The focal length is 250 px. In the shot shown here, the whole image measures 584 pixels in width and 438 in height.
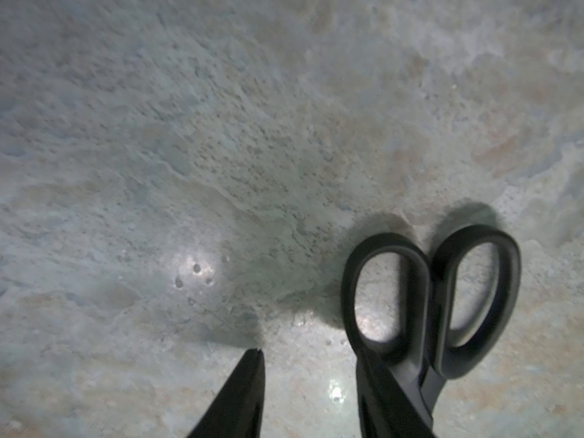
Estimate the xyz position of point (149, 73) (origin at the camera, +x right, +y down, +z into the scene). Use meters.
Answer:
(-0.043, -0.041, 0.079)

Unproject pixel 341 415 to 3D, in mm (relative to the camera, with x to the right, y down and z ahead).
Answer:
(25, 93, 121)

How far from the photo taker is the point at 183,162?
0.086 metres

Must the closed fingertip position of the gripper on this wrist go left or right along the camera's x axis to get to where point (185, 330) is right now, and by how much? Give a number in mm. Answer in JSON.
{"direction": "left", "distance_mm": 51}

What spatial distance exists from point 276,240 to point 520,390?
0.510 feet

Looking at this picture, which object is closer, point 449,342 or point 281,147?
point 281,147

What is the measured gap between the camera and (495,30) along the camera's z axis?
0.252ft

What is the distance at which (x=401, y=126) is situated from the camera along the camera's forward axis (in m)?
0.084

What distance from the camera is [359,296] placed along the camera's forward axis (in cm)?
10.3

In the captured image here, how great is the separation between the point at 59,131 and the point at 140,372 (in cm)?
9.1

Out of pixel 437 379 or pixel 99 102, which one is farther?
pixel 437 379

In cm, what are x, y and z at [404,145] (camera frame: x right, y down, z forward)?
(4.1, -2.5, 8.6)

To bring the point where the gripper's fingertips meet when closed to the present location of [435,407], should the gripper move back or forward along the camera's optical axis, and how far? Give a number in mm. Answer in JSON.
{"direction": "forward", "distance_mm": 29}

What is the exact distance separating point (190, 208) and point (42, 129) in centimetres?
4.7

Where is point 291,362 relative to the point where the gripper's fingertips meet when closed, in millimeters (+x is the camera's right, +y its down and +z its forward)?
(-7, 9, 17)

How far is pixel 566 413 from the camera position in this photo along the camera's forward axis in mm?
129

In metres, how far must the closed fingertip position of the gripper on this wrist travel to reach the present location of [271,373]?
0.028

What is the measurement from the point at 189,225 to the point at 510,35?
0.410 ft

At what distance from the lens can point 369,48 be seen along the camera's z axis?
0.078m

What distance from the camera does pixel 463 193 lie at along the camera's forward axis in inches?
3.60

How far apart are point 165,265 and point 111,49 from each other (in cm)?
6.6

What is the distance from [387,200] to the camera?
0.300 ft

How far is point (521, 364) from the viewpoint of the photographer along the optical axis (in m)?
0.118

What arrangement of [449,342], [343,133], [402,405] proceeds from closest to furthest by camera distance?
[402,405], [343,133], [449,342]

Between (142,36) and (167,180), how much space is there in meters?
0.039

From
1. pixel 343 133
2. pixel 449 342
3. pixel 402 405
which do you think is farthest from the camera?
pixel 449 342
